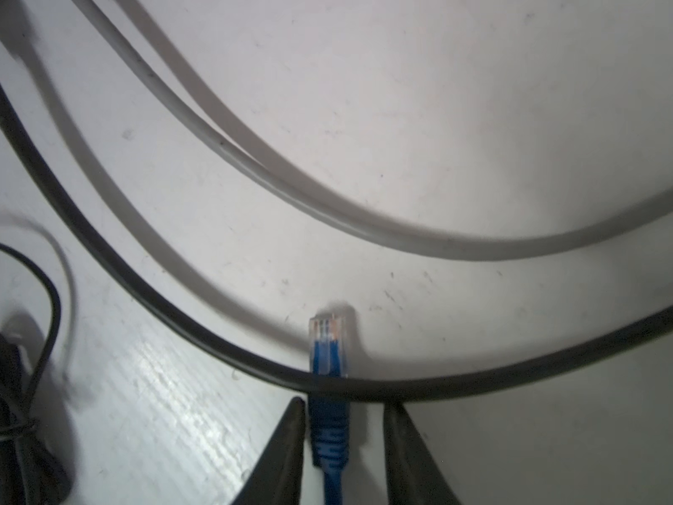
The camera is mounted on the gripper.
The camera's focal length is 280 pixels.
Compare pixel (159, 403) with pixel (286, 413): which one is closer to the camera?
[1] pixel (159, 403)
[2] pixel (286, 413)
[2]

In three-dimensional space, how far apart are pixel (250, 166) and pixel (286, 413)?
[1] 0.163 m
[2] 0.084 m
[2]

Pixel (669, 71): more than 0.2 m from the lens or not?
[1] Yes
[2] No
[2]

camera to pixel (527, 45) distance pls
[1] 0.053 m
[2] 0.026 m
[3] 0.013 m
[4] 0.108 m
[4]

Pixel (250, 166) is less than 0.18 m from camera, true?
[1] Yes
[2] No
[1]

Where along the depth axis is pixel (601, 365), counting from the camera?
[1] 0.179 m
[2] 0.093 m
[2]

distance from camera to pixel (669, 403)?
[1] 0.057 m
[2] 0.219 m
[3] 0.140 m
[4] 0.089 m
[4]

